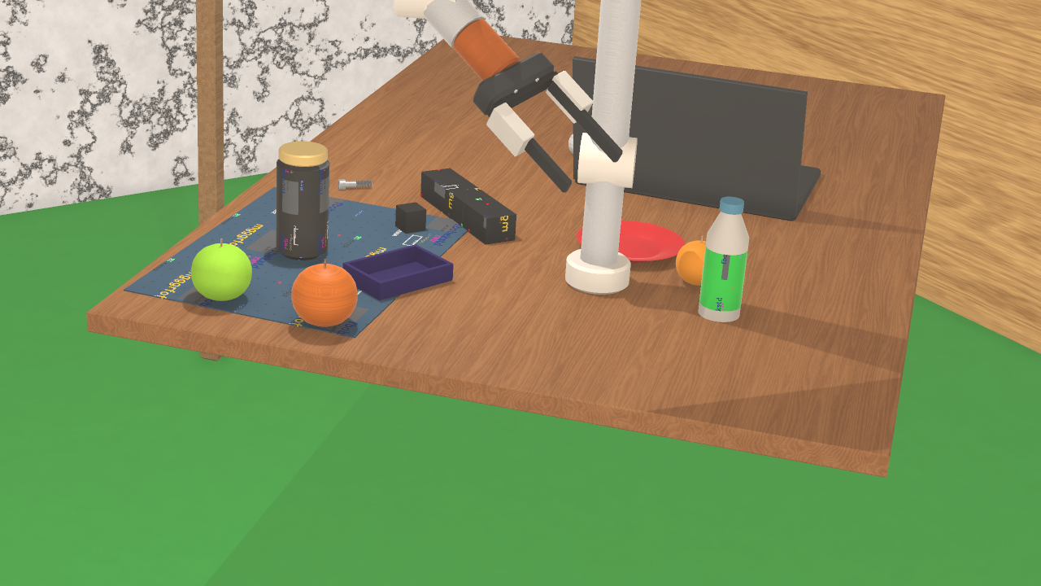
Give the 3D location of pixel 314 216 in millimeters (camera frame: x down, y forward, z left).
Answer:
(-101, 2241, 273)

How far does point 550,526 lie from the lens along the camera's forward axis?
3432mm

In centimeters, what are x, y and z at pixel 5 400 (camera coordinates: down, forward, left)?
(23.9, 377.9, 115.0)

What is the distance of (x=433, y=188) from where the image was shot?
2.482 metres

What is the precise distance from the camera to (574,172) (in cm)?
260.7

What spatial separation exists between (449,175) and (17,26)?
253.1 centimetres

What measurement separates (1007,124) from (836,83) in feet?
4.120

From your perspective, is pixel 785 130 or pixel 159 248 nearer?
pixel 785 130

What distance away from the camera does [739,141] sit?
2473mm

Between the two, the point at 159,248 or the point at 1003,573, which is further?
the point at 159,248

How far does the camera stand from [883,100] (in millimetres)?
3151

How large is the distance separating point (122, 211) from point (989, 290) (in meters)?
2.430

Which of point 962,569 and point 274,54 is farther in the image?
point 274,54

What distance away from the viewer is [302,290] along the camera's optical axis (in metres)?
2.040

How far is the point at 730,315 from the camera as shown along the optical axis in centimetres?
217.0

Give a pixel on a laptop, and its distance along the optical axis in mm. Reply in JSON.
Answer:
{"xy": [713, 140], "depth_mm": 2487}

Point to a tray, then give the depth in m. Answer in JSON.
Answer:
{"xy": [398, 272], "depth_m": 2.242}

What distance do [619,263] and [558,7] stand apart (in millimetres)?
3558

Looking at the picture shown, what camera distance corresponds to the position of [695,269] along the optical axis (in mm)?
2244
